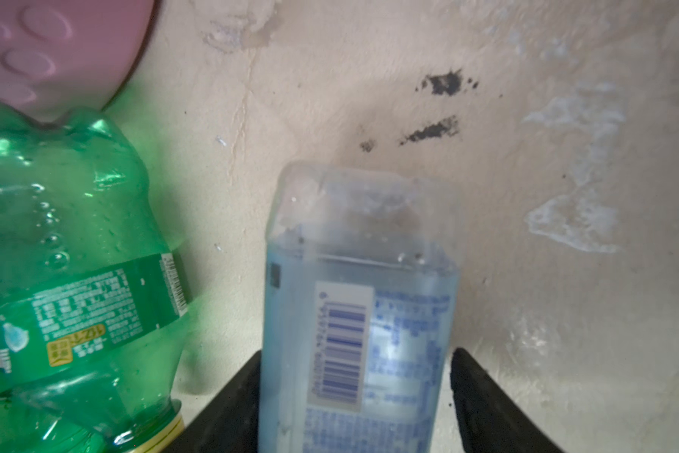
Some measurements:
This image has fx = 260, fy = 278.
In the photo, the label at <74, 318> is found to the left of the gripper.
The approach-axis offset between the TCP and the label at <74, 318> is 1.2 centimeters.
